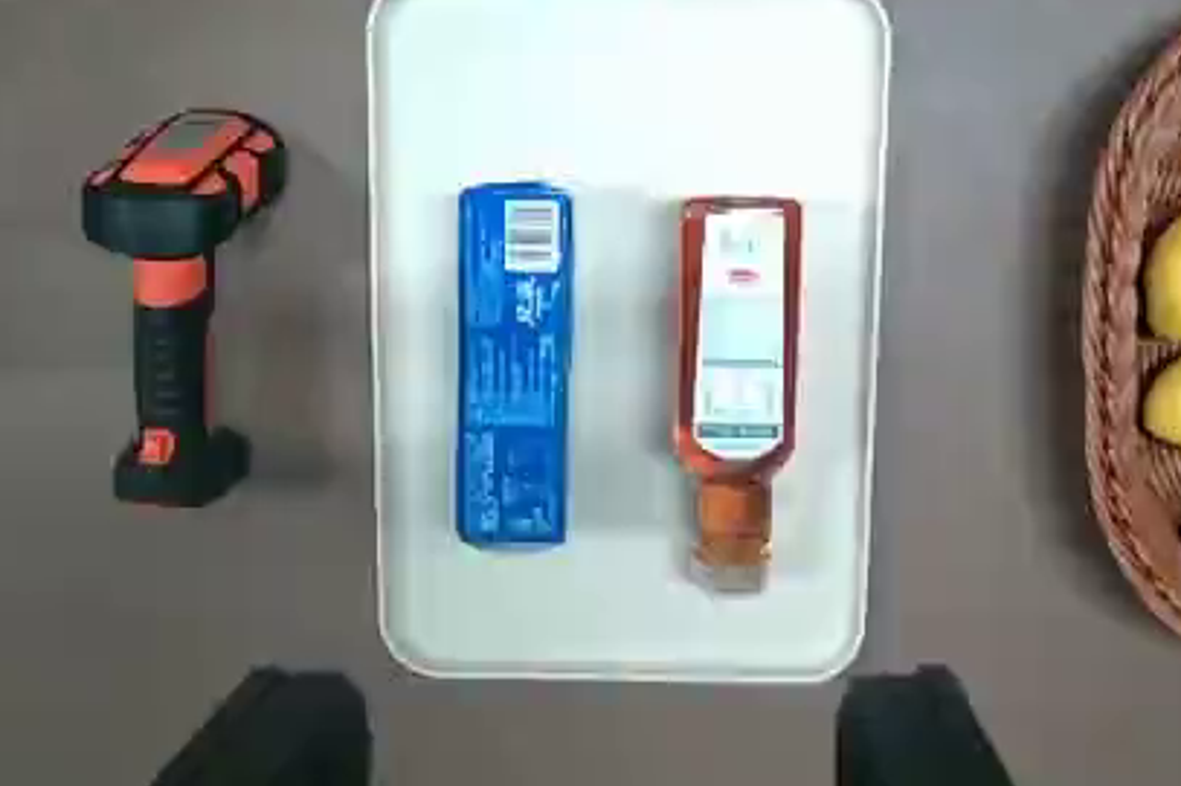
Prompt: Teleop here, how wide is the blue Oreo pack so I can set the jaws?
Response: Approx. 53 millimeters.

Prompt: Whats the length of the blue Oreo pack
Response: Approx. 176 millimeters.

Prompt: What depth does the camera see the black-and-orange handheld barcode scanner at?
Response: Approx. 510 millimeters.

